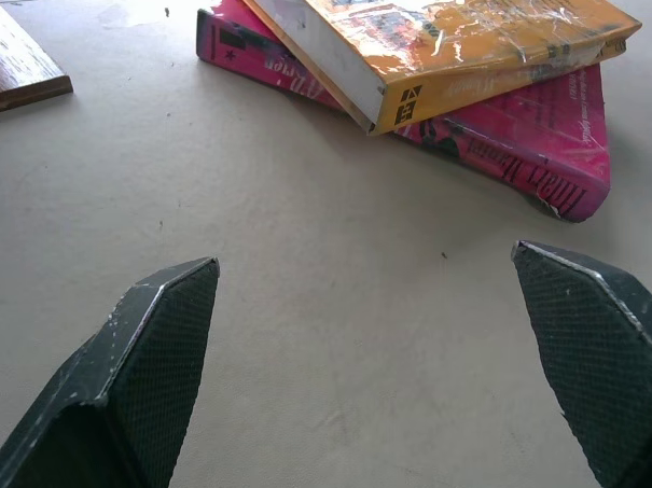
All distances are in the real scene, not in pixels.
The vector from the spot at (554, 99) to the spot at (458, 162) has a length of 7.2 cm.
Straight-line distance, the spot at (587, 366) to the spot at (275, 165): 15.3 cm.
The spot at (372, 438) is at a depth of 13.4 cm.
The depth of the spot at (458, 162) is 22.5 cm.
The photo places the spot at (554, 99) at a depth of 23.8 cm.
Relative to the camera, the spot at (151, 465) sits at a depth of 6.7 cm.
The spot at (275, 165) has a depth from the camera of 19.7 cm.
